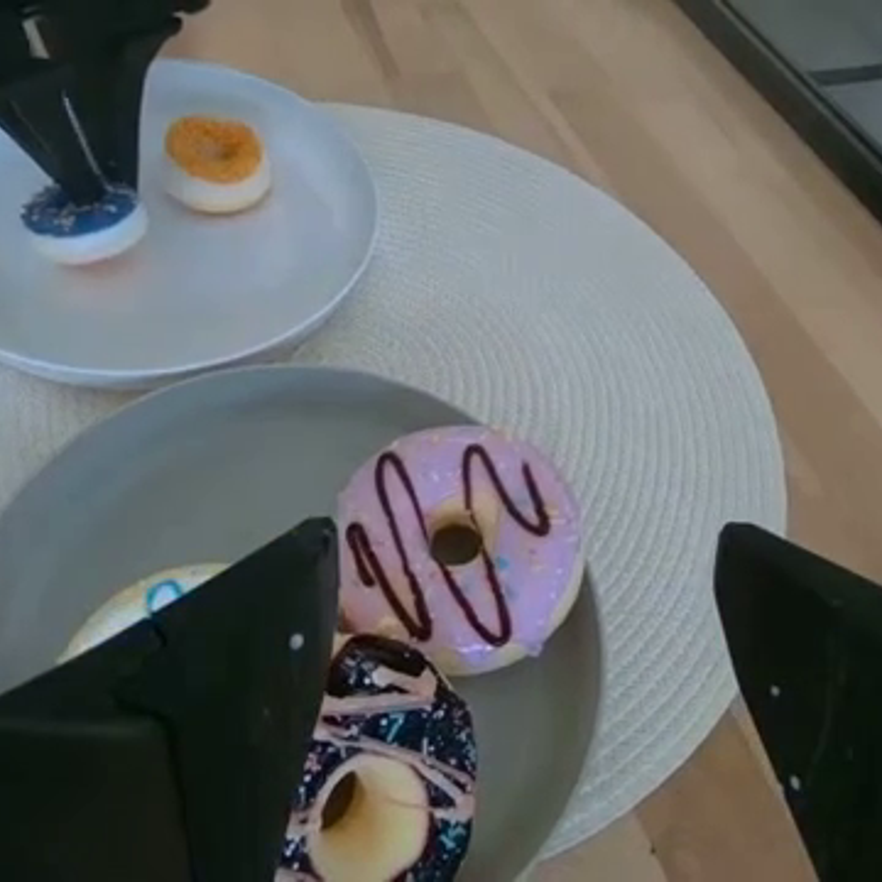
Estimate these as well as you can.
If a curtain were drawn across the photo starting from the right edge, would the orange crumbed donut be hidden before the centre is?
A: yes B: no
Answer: B
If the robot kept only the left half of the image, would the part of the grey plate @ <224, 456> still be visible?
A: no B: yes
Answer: B
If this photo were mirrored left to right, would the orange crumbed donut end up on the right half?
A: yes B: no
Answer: A
